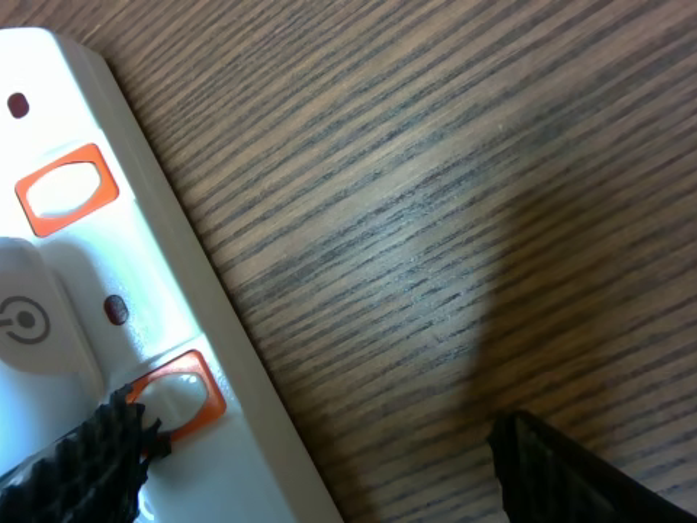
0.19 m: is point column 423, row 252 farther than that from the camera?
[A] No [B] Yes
A
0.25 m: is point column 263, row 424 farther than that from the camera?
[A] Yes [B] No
B
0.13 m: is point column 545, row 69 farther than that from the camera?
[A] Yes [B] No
B
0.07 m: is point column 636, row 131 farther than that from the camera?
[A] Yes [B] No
A
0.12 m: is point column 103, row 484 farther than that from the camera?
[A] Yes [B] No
B
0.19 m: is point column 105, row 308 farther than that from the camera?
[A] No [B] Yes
A
